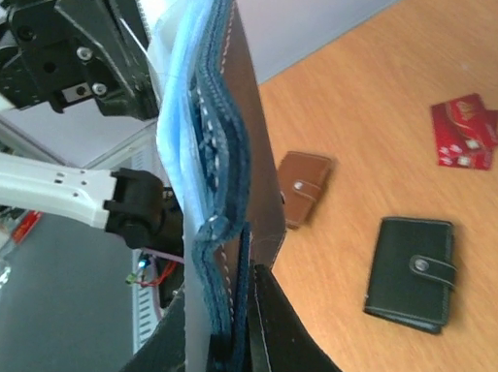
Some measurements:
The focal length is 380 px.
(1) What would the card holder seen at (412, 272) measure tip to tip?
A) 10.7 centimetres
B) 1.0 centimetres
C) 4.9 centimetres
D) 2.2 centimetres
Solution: A) 10.7 centimetres
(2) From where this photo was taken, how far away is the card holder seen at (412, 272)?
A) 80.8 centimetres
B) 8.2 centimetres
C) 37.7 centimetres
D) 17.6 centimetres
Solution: C) 37.7 centimetres
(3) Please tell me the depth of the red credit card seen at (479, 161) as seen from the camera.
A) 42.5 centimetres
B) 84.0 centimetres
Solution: A) 42.5 centimetres
